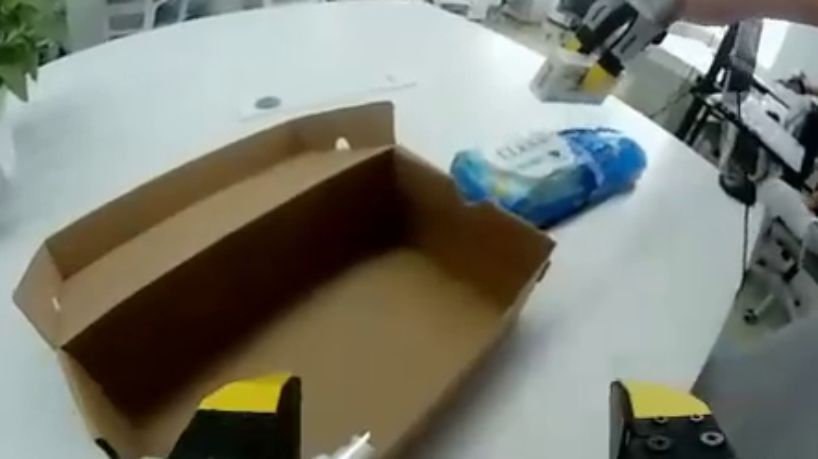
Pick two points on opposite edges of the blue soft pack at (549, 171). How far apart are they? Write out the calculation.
True size ~ 9.7 cm
Edge pixels: (540, 133), (562, 220)
Size in the image = sqrt((562 - 540)**2 + (220 - 133)**2) = 90 px
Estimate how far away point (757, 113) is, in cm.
82.0
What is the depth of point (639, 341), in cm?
32.2
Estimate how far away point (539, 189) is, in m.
0.366
